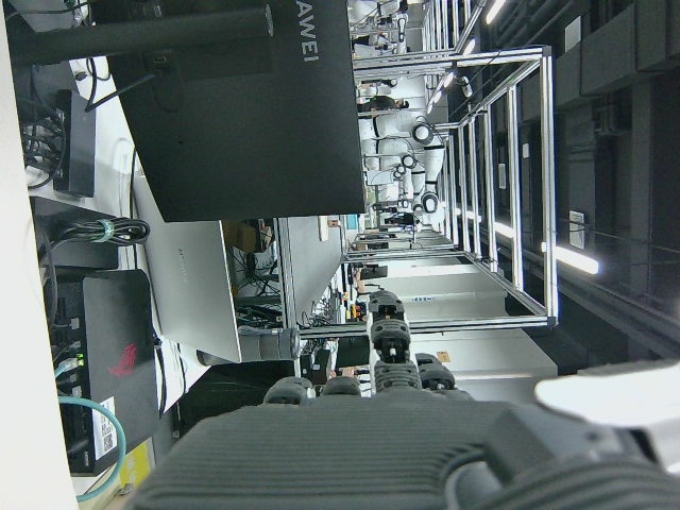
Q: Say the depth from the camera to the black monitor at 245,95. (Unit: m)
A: roughly 0.640 m
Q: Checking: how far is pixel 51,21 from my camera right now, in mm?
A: roughly 633 mm
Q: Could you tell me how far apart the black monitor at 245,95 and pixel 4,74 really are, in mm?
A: roughly 264 mm
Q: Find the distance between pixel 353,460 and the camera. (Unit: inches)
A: roughly 3.4 in
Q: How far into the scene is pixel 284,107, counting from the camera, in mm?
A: roughly 643 mm
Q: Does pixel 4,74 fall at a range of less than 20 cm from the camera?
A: nope
